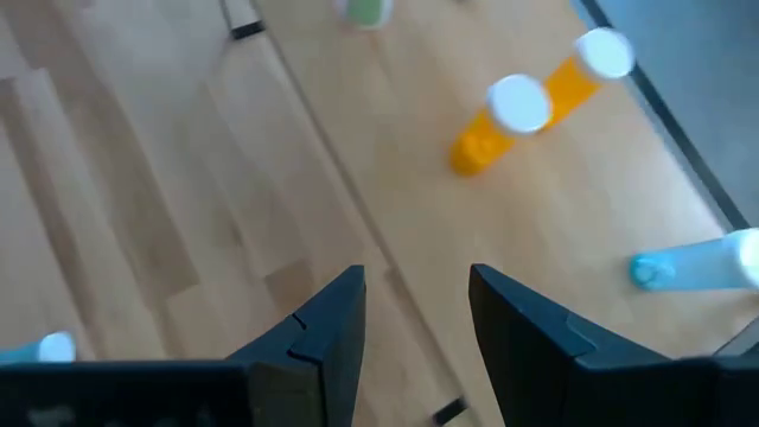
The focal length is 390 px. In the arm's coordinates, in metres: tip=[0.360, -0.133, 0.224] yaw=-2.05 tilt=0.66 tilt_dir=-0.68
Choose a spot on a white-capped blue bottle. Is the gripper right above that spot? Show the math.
White-capped blue bottle: at (715, 265)
Spot straight below the gripper: (356, 310)
Error right in the image ~ 0.146 m
Error up in the image ~ 0.014 m
Image right, in the arm's axes = (cos(yaw), sin(yaw)) = (cos(-2.05), sin(-2.05)) = (-0.461, -0.887)
Image up, in the arm's axes = (-sin(yaw), cos(yaw)) = (0.887, -0.461)
Move = error right * image right + error up * image up = 0.146 * (-0.461, -0.887) + 0.014 * (0.887, -0.461) = (-0.055, -0.136) m
New position = tip + move = (0.360, -0.133) + (-0.055, -0.136) = (0.305, -0.269) m
Distance to move = sqrt((-0.055)**2 + (-0.136)**2) = 0.147 m
Lined up (within 0.02 m)? 0.147 >= 0.02, so no
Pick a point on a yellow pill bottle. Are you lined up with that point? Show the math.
Yellow pill bottle: at (515, 114)
Spot straight below the gripper: (356, 310)
Error right in the image ~ 0.046 m
Error up in the image ~ 0.070 m
Image right, in the arm's axes = (cos(yaw), sin(yaw)) = (cos(-2.05), sin(-2.05)) = (-0.461, -0.887)
Image up, in the arm's axes = (-sin(yaw), cos(yaw)) = (0.887, -0.461)
Move = error right * image right + error up * image up = 0.046 * (-0.461, -0.887) + 0.070 * (0.887, -0.461) = (0.041, -0.073) m
New position = tip + move = (0.360, -0.133) + (0.041, -0.073) = (0.401, -0.206) m
Distance to move = sqrt(0.041**2 + (-0.073)**2) = 0.084 m
Lined up (within 0.02 m)? 0.084 >= 0.02, so no
